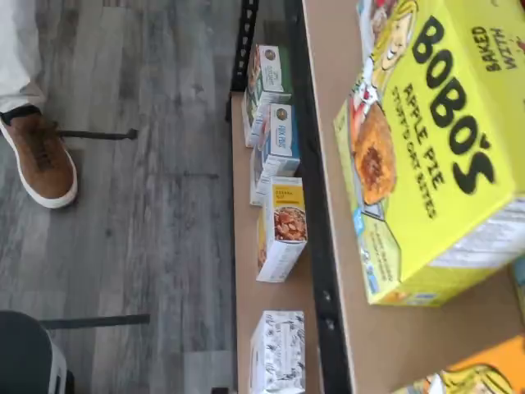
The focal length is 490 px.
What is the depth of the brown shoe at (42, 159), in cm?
112.6
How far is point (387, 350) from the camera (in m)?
0.31
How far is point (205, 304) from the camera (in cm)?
104.5
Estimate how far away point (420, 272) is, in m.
0.27
